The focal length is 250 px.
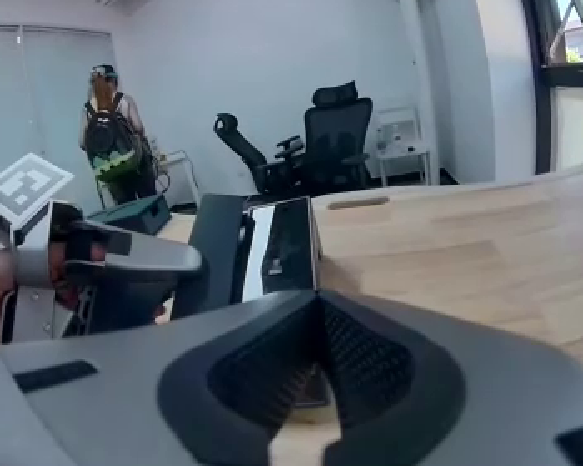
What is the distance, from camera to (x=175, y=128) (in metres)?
2.479

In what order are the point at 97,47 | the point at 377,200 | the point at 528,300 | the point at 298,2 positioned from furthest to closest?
the point at 97,47 > the point at 298,2 > the point at 377,200 > the point at 528,300

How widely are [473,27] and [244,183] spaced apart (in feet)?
7.699

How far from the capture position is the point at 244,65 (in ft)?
6.417

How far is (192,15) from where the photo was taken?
5.931 feet

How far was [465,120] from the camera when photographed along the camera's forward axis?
3.988 feet

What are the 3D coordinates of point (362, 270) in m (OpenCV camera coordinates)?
(0.082, 0.046, 0.294)

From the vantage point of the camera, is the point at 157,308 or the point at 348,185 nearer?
the point at 157,308

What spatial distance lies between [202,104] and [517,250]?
105.47 inches

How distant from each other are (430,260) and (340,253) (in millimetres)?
115

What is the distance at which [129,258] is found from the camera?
0.555 ft

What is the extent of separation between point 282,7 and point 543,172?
2.281 m

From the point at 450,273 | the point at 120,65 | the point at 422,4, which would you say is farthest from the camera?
the point at 120,65

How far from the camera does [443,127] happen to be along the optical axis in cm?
167.5

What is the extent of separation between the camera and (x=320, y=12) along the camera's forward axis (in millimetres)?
1551

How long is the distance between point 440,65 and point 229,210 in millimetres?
1984

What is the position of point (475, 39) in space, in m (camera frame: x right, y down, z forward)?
(0.870, -0.867, 0.760)

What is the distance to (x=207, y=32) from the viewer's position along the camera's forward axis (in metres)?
1.866

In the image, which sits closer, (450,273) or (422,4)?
(450,273)

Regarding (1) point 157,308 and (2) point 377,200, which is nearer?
(1) point 157,308

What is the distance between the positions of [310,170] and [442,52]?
50.27 inches

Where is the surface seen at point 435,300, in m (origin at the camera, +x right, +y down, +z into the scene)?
(0.134, 0.070, 0.222)

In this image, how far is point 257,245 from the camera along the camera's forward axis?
242mm
